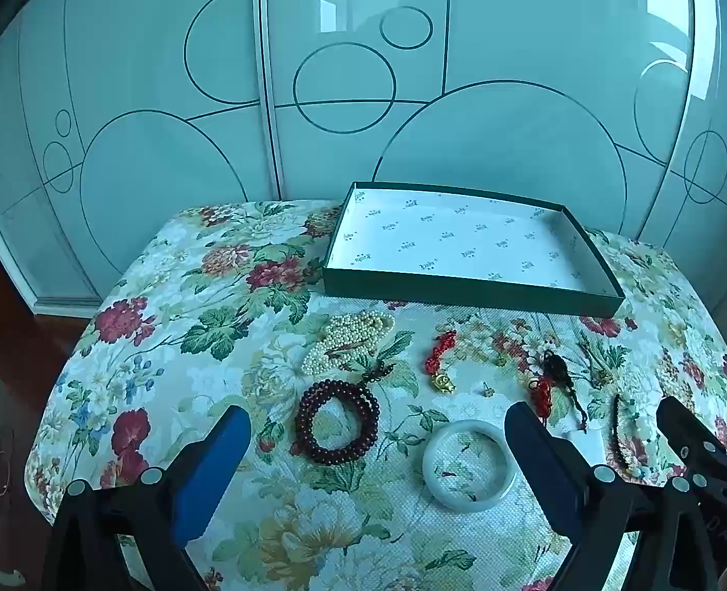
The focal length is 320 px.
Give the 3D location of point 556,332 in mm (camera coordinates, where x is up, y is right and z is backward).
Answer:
(-35, 196, -278)

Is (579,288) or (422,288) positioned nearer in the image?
(422,288)

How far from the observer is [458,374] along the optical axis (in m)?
0.25

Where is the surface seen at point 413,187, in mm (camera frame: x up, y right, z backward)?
(158, 71, -440)

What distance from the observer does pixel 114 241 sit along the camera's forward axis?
2.000 feet

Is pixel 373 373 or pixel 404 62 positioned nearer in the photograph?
pixel 373 373

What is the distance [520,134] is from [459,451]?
45.7 cm

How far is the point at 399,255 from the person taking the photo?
0.37 metres

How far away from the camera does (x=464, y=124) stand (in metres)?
0.41

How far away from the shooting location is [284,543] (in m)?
0.15

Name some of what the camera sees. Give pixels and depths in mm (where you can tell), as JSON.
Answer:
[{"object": "floral cloth", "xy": [323, 543], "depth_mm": 154}, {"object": "pearl necklace", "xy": [352, 337]}, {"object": "gold charm", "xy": [444, 382], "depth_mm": 237}, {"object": "dark red bead bracelet", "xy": [337, 423]}, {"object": "pale jade bangle", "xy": [470, 464]}, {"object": "shallow green box", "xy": [470, 296], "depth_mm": 294}]

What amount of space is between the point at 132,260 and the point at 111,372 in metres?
0.54

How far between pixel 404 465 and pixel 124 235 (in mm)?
777

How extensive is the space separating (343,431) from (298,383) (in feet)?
0.18

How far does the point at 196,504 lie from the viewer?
6.3 centimetres

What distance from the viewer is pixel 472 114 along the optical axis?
0.40m

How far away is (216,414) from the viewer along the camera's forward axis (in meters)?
0.22

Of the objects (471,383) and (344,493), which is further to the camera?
(471,383)
